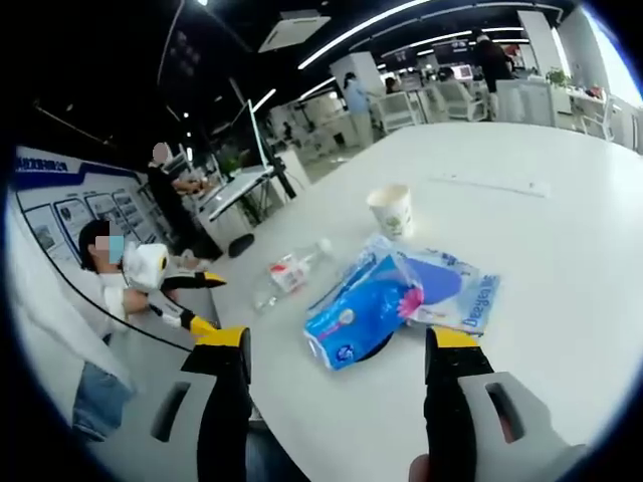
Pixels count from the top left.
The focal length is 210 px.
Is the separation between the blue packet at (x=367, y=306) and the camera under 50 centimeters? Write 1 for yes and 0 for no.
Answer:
1
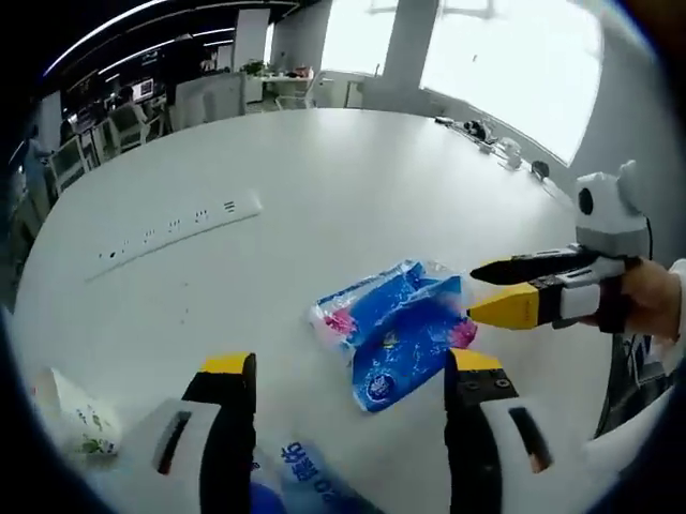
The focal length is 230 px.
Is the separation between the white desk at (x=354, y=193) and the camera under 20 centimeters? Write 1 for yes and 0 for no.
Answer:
0
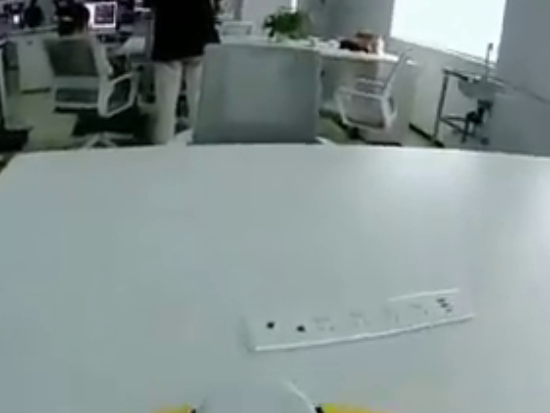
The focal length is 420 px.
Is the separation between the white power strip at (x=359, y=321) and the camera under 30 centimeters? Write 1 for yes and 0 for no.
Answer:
0
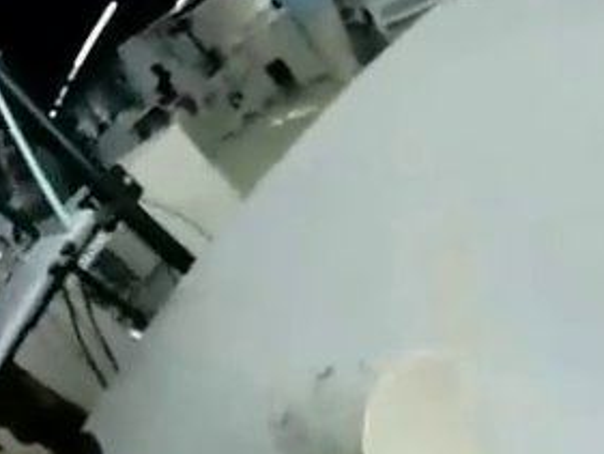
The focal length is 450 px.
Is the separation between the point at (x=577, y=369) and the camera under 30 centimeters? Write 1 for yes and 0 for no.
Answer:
1
